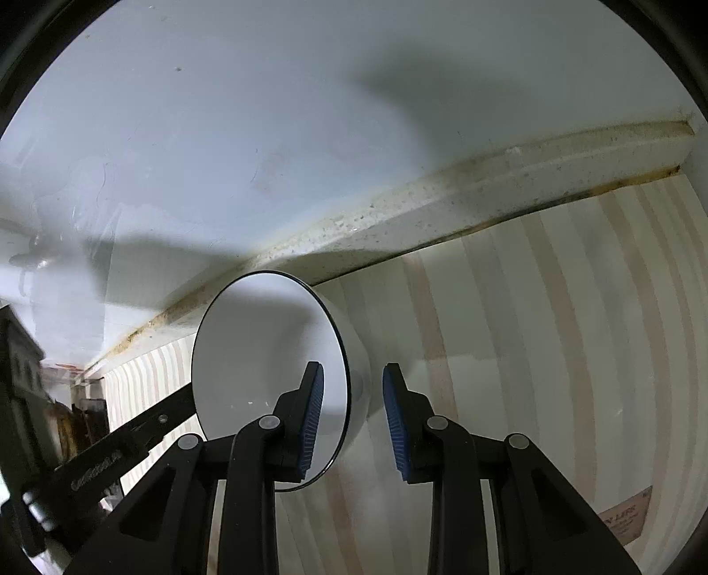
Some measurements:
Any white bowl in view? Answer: Yes.
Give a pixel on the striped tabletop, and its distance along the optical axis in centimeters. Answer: [531, 332], 12.0 cm
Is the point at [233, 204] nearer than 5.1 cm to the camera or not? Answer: No.
